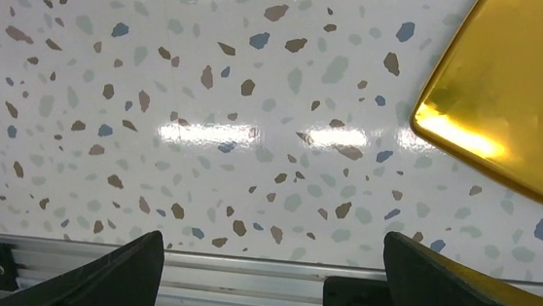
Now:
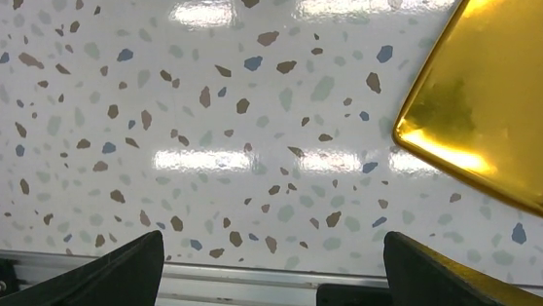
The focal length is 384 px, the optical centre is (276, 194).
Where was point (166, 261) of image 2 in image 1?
[167, 250]
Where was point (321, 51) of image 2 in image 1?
[335, 27]
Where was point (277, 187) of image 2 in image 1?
[284, 175]
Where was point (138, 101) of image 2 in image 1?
[135, 81]
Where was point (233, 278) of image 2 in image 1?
[236, 268]
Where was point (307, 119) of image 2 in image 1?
[318, 103]
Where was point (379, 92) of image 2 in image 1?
[397, 74]
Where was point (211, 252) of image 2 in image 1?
[214, 241]
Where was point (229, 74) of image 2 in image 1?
[233, 52]
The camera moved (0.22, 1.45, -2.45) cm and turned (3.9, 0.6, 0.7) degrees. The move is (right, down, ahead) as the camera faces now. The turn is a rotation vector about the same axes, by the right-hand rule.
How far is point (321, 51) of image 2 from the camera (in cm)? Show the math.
Match in image 1: (335, 27)
Lens distortion: small
Corrected for the turn = (335, 27) rotated by (-3.9, -0.6, -0.7) degrees = (328, 57)
Disparity in x = 328 - 321 = 7 px, too small to triangulate
Depth by eye ≈ 34.8 cm
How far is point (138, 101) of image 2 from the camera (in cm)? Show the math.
Match in image 1: (135, 81)
Lens distortion: small
Corrected for the turn = (135, 81) rotated by (-3.9, -0.6, -0.7) degrees = (132, 110)
Disparity in y = 110 - 101 = 9 px, too small to triangulate
Depth by eye ≈ 40.1 cm
